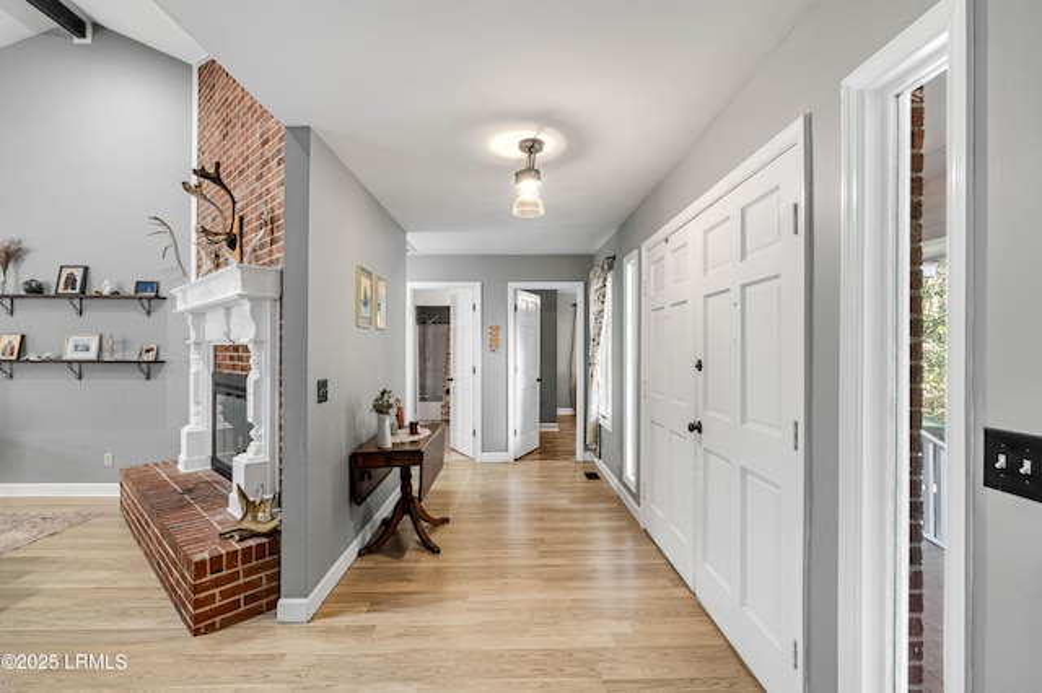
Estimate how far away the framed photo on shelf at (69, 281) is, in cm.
390.2
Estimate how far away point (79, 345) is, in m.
3.928
